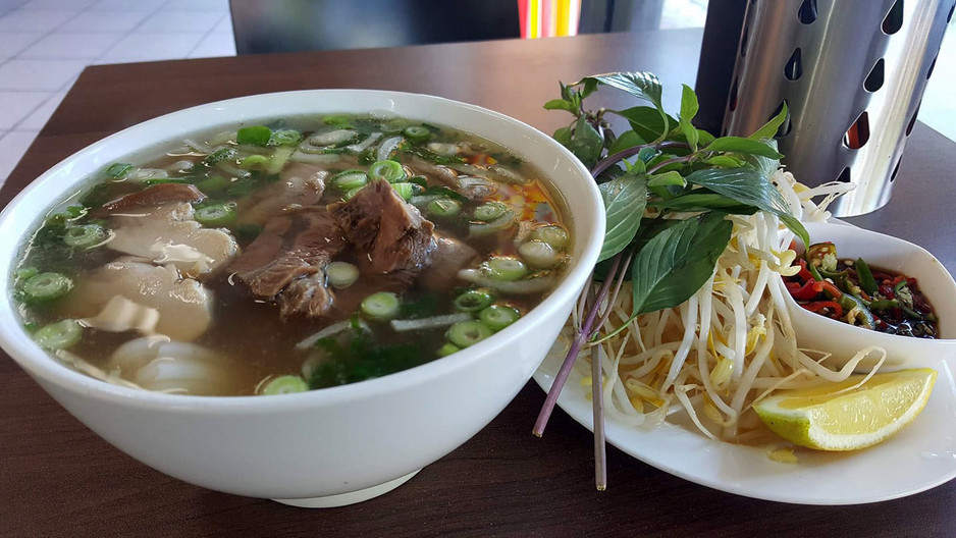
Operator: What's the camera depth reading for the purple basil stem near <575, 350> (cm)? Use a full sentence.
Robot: Relative to the camera, the purple basil stem near <575, 350> sits at a depth of 29.2 cm.
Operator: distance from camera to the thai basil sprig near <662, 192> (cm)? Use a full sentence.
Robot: The distance from the camera to the thai basil sprig near <662, 192> is 32.8 cm.
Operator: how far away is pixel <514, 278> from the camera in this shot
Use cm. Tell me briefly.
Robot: Pixel <514, 278> is at a depth of 28.2 cm.
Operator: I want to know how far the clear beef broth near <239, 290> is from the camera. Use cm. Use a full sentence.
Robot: The distance between the camera and the clear beef broth near <239, 290> comes out to 27.6 cm.
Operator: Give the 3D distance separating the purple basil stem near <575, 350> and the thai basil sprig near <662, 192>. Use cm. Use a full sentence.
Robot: The thai basil sprig near <662, 192> lies at a distance from the purple basil stem near <575, 350> of about 7.5 cm.
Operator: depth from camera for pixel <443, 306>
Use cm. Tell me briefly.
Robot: The distance from the camera to pixel <443, 306> is 27.0 cm.
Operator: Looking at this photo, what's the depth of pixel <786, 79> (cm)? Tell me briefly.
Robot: The distance between the lens and pixel <786, 79> is 42.0 cm.
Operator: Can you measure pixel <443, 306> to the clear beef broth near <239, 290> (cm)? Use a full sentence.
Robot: The distance of pixel <443, 306> from the clear beef broth near <239, 290> is about 6.4 cm.
